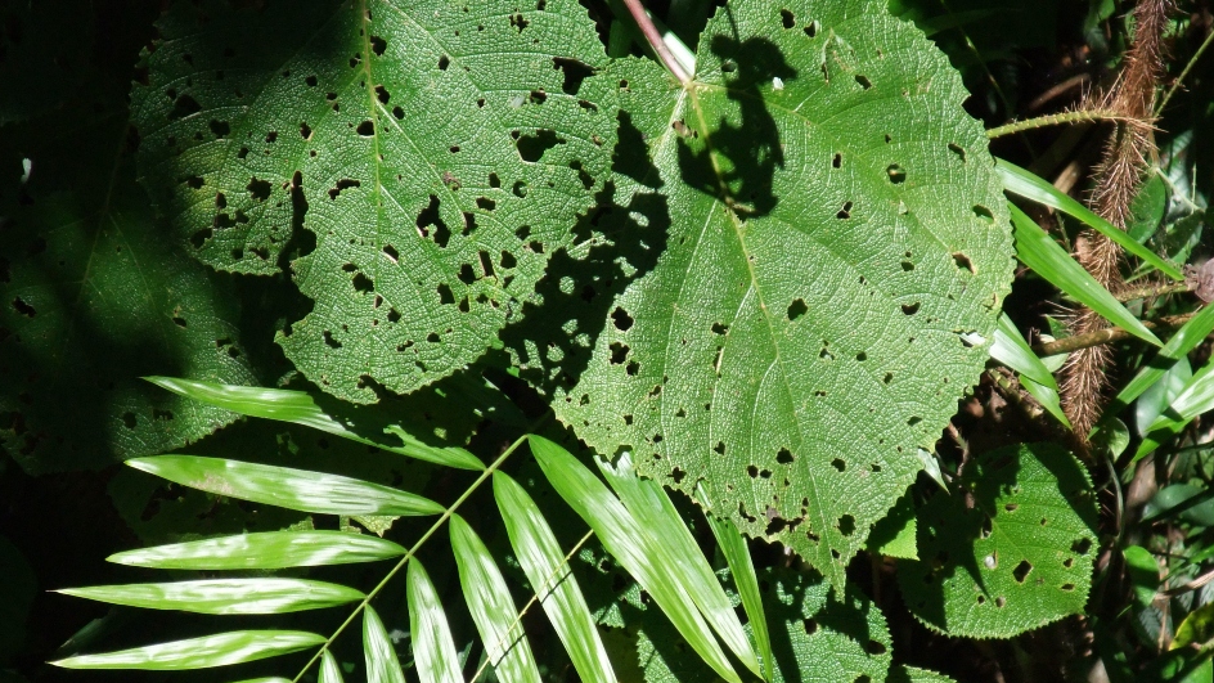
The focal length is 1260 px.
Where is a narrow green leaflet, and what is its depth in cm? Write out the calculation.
Location: (311, 417)
Opposite edges: (148, 377), (484, 466)
Apparent size = √((484 - 148)² + (466 - 377)²) = 348 px
Real size ≈ 13.6 cm
Distance = focal length × real size / apparent size = 1260 × 13.6 / 348 = 49.2 cm
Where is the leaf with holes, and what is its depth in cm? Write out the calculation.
Location: (1005, 546)
Opposite edges: (927, 624), (1083, 468)
Apparent size = √((1083 - 927)² + (624 - 468)²) = 221 px
Real size ≈ 9.8 cm
Distance = focal length × real size / apparent size = 1260 × 9.8 / 221 = 55.9 cm
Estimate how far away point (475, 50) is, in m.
0.443
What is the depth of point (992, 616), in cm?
55.7
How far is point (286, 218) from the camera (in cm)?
45.0
